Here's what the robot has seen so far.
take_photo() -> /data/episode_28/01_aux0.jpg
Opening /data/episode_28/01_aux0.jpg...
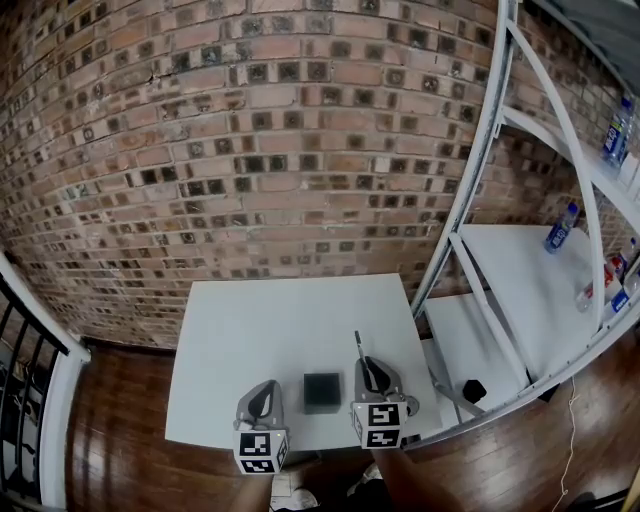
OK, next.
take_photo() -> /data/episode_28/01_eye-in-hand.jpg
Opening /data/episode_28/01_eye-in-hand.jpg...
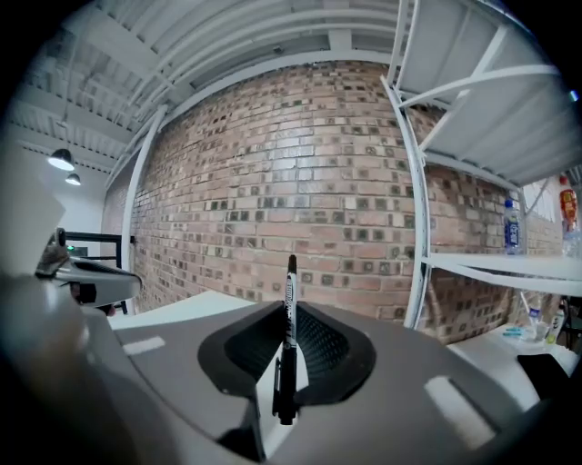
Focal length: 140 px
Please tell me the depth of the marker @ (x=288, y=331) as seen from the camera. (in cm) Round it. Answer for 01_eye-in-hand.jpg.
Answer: 10 centimeters
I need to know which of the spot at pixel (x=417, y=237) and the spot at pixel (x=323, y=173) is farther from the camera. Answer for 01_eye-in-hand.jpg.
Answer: the spot at pixel (x=323, y=173)
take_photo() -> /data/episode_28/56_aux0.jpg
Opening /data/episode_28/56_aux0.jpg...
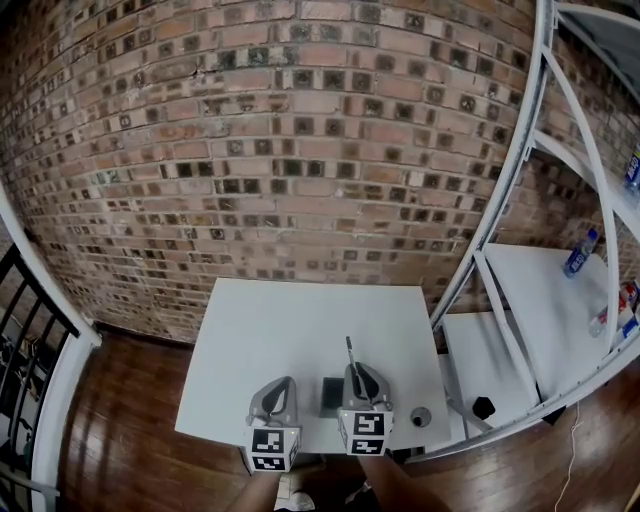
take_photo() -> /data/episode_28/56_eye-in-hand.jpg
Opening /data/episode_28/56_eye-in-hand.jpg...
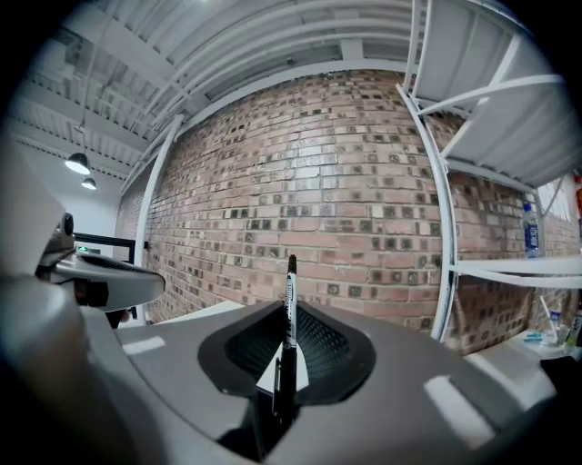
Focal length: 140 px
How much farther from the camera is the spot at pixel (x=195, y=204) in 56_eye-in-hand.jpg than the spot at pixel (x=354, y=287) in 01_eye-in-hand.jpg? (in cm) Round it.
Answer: 35 centimeters
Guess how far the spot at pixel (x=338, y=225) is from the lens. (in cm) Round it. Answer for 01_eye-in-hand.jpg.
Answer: 51 centimeters
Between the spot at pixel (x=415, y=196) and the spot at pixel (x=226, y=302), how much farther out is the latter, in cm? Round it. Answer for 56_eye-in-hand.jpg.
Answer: 15 centimeters
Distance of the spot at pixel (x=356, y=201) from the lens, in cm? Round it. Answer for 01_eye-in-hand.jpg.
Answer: 50 centimeters
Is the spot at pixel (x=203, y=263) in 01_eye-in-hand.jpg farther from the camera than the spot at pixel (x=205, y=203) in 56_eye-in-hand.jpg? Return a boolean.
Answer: false
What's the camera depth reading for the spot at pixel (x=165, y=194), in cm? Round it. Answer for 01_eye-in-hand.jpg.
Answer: 83 centimeters
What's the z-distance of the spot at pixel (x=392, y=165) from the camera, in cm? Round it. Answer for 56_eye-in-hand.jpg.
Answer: 47 centimeters
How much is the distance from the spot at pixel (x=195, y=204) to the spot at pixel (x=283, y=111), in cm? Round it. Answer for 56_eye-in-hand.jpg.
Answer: 85 centimeters
